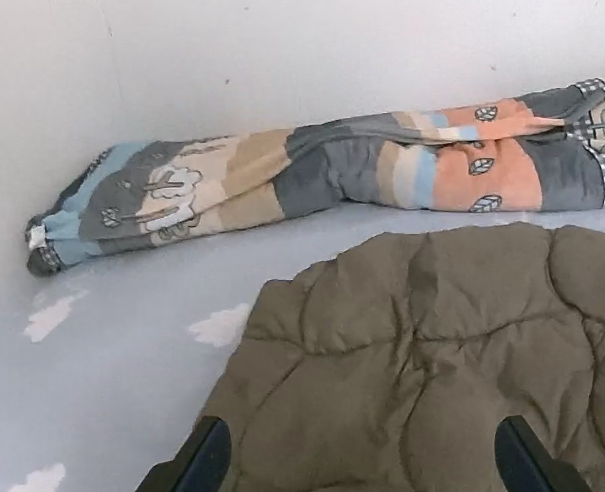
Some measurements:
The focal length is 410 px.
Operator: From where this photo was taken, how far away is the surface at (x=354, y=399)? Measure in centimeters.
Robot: 20.1 centimeters
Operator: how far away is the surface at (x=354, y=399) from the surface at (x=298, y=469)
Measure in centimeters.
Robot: 4.8 centimeters
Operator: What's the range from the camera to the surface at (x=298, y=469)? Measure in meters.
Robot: 0.174 meters
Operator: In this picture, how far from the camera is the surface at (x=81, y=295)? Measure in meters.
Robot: 0.673 meters
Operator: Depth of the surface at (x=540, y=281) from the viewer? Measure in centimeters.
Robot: 21.3 centimeters
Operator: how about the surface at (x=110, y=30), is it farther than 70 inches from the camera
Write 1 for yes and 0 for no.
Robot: 0
